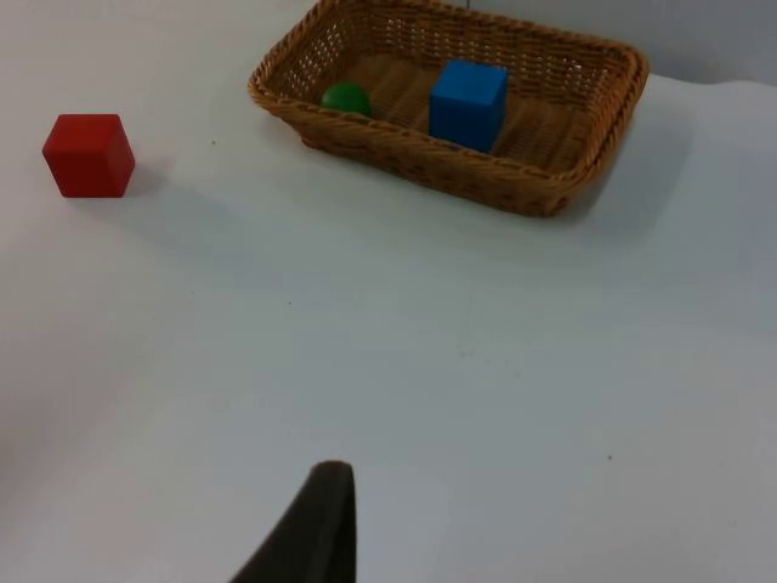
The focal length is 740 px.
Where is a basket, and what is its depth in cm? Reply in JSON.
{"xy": [576, 84], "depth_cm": 63.7}
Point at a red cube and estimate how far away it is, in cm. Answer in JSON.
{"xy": [88, 152], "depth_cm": 56.9}
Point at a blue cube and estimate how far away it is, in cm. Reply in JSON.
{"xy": [468, 96], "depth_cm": 56.8}
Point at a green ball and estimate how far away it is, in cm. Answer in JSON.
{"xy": [346, 97], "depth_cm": 59.8}
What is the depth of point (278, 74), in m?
0.620
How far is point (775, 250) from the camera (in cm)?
54.7
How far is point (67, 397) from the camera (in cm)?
47.5
